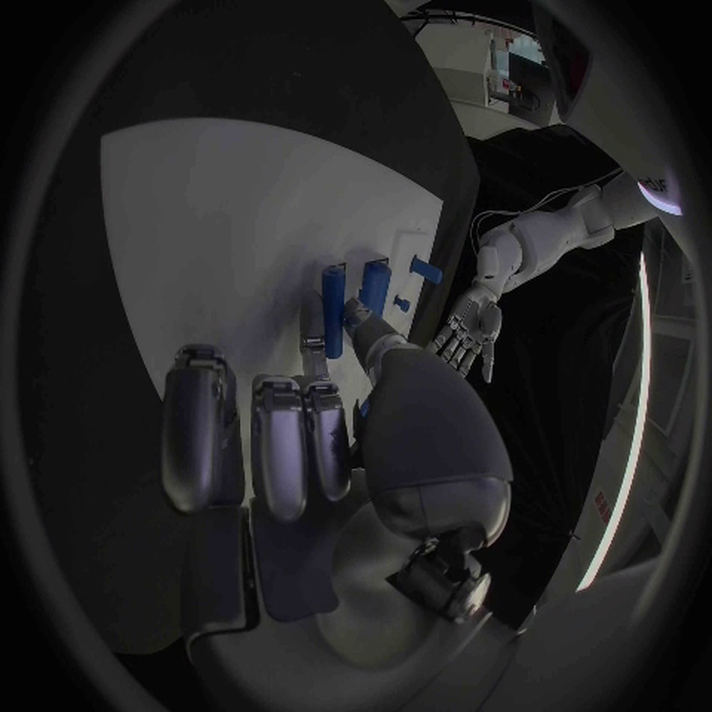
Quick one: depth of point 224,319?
About 9.9 cm.

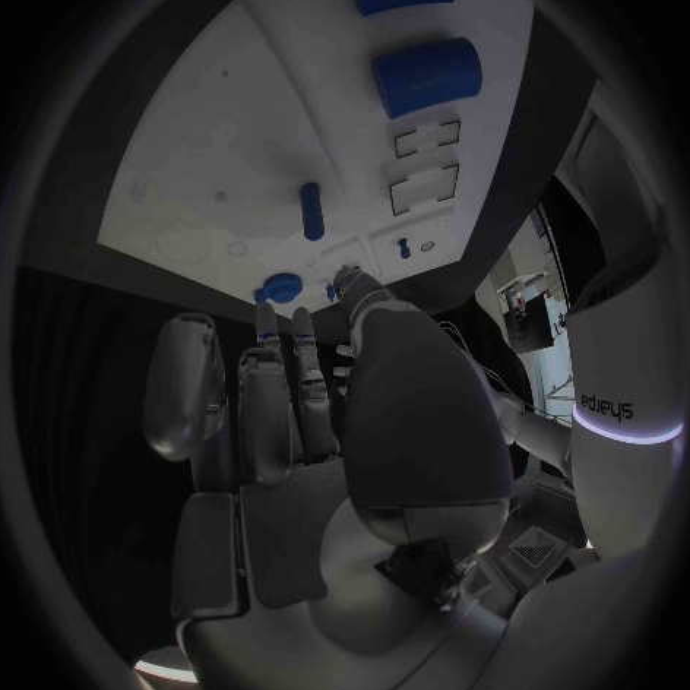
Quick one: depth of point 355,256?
About 26.7 cm.

